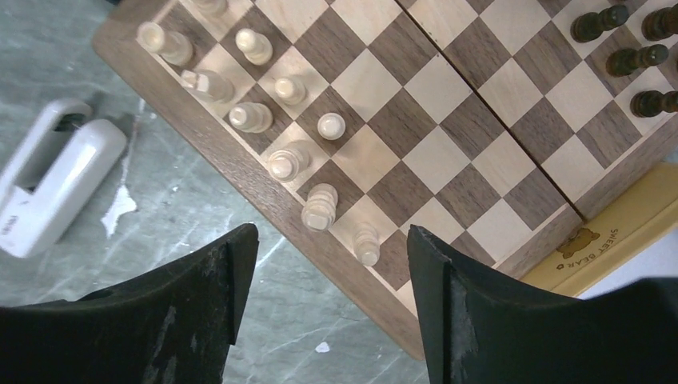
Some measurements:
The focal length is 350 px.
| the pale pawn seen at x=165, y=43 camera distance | 17.2 cm. |
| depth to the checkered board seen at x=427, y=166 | 21.2 cm. |
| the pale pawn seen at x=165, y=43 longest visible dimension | 3.0 cm. |
